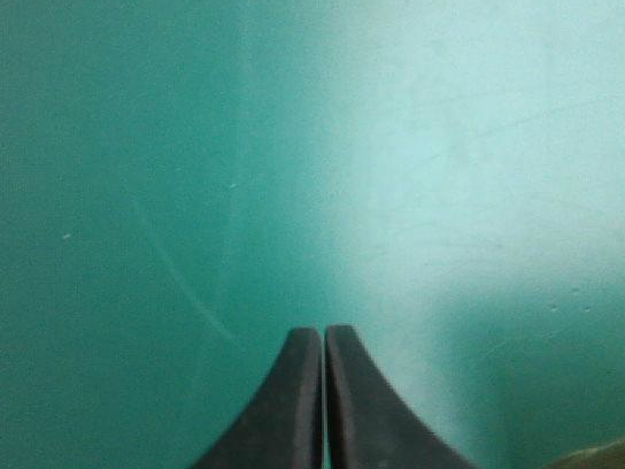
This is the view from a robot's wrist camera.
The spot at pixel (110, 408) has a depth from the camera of 28.2 centimeters.
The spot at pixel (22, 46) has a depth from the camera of 28.9 centimeters.
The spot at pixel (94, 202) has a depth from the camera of 28.6 centimeters.
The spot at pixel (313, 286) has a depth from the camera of 28.6 centimeters.
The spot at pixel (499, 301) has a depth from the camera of 28.6 centimeters.
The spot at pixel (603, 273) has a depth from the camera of 28.6 centimeters.
